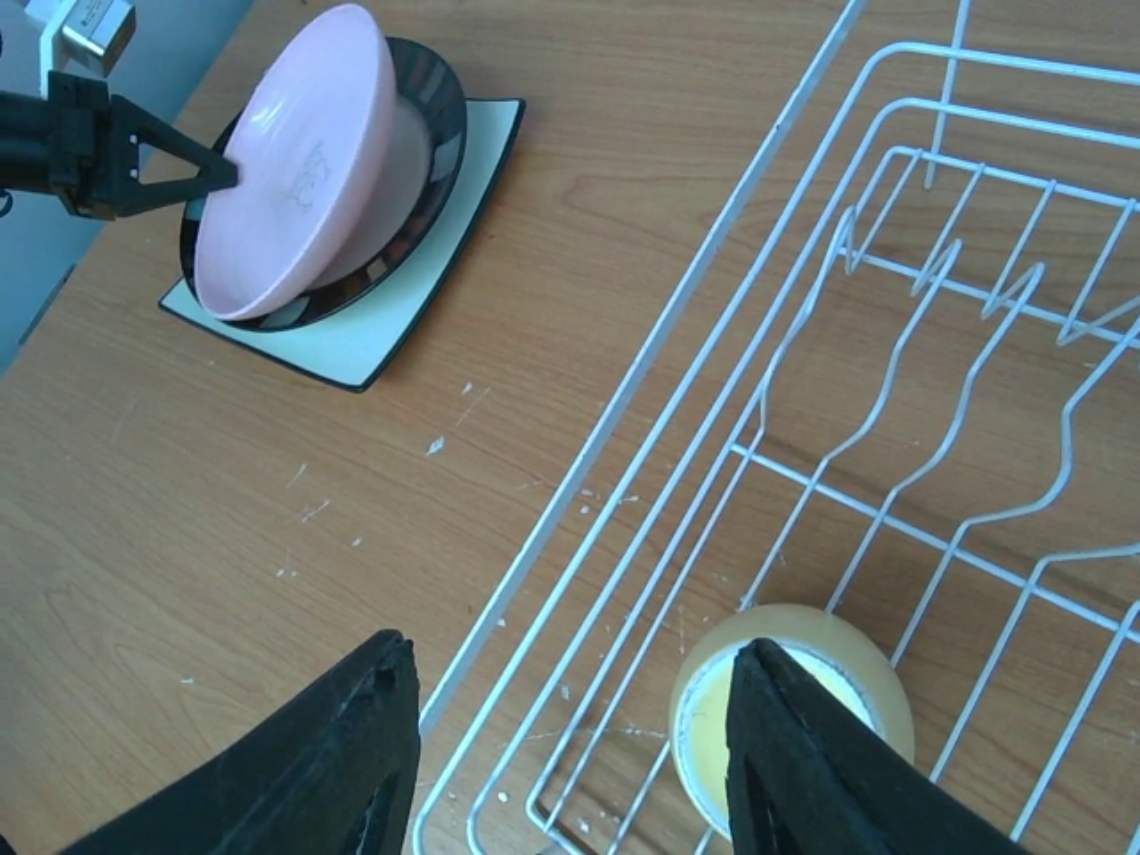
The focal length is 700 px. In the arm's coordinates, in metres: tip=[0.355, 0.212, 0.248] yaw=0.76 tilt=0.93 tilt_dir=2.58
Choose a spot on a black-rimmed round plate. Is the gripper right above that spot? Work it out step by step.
Black-rimmed round plate: pixel (430, 141)
Spot straight below the gripper: (716, 692)
Offset right in the picture ≈ -0.163 m
Offset up in the picture ≈ 0.327 m
Picture right, in the arm's axes = (cos(yaw), sin(yaw)) = (cos(0.76), sin(0.76)) = (0.725, 0.689)
Picture up, in the arm's axes = (-sin(yaw), cos(yaw)) = (-0.689, 0.725)
Move = offset right × picture right + offset up × picture up = -0.163 × (0.725, 0.689) + 0.327 × (-0.689, 0.725) = (-0.343, 0.125) m
Target = tip + move = (0.355, 0.212) + (-0.343, 0.125) = (0.012, 0.337) m
Length of the move = √((-0.343)² + 0.125²) = 0.365 m
Lined up (within 0.02 m)? 0.365 ≥ 0.02, so no
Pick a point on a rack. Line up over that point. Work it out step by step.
Rack: pixel (734, 455)
Spot straight below the gripper: (716, 692)
Offset right in the picture ≈ 0.000 m
Offset up in the picture ≈ 0.113 m
Picture right, in the arm's axes = (cos(yaw), sin(yaw)) = (cos(0.76), sin(0.76)) = (0.725, 0.689)
Picture up, in the arm's axes = (-sin(yaw), cos(yaw)) = (-0.689, 0.725)
Move = offset right × picture right + offset up × picture up = 0.000 × (0.725, 0.689) + 0.113 × (-0.689, 0.725) = (-0.078, 0.082) m
Target = tip + move = (0.355, 0.212) + (-0.078, 0.082) = (0.277, 0.294) m
Length of the move = √((-0.078)² + 0.082²) = 0.113 m
Lined up to begin with (within 0.02 m)? 0.113 ≥ 0.02, so no
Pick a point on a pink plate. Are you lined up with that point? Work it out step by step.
Pink plate: pixel (307, 146)
Spot straight below the gripper: (716, 692)
Offset right in the picture ≈ -0.243 m
Offset up in the picture ≈ 0.331 m
Picture right, in the arm's axes = (cos(yaw), sin(yaw)) = (cos(0.76), sin(0.76)) = (0.725, 0.689)
Picture up, in the arm's axes = (-sin(yaw), cos(yaw)) = (-0.689, 0.725)
Move = offset right × picture right + offset up × picture up = -0.243 × (0.725, 0.689) + 0.331 × (-0.689, 0.725) = (-0.404, 0.073) m
Target = tip + move = (0.355, 0.212) + (-0.404, 0.073) = (-0.049, 0.285) m
Length of the move = √((-0.404)² + 0.073²) = 0.411 m
Lined up (within 0.02 m)? 0.411 ≥ 0.02, so no
